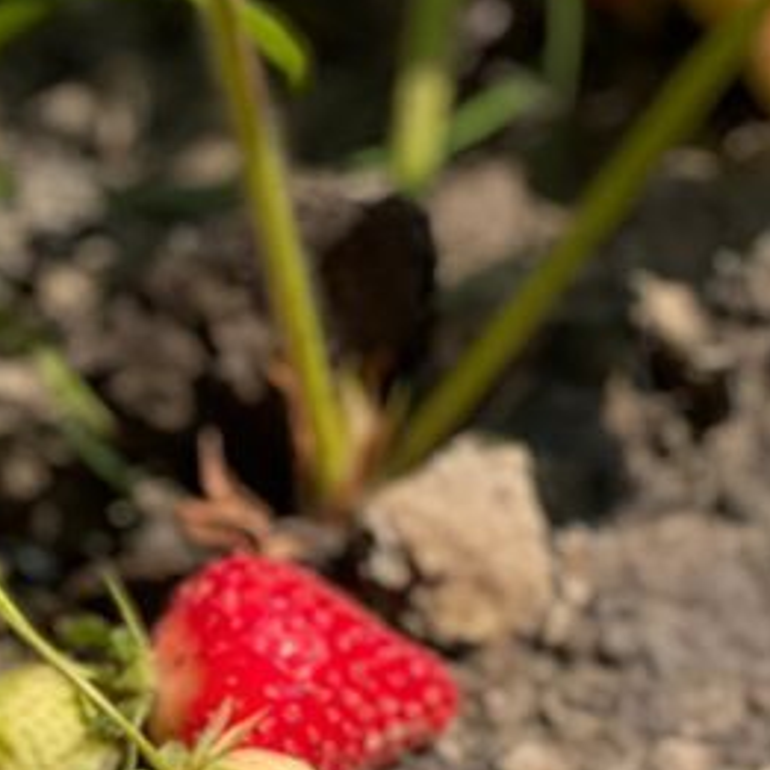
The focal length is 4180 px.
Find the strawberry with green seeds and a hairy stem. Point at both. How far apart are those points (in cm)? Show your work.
Strawberry with green seeds: at (293, 671), depth ≈ 44.8 cm
Hairy stem: at (264, 157), depth ≈ 45.9 cm
Offset in the image plane ≈ 5.6 cm
Depth offset = 45.9 − 44.8 = 1.1 cm
Straight-line distance = √(offset in the image plane² + depth offset²) = √(5.6² + 1.1²) = 5.7 cm
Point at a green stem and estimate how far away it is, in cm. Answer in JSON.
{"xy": [632, 166], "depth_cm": 48.6}
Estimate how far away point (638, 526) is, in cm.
50.2
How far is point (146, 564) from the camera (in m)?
0.485
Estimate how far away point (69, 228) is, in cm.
55.5
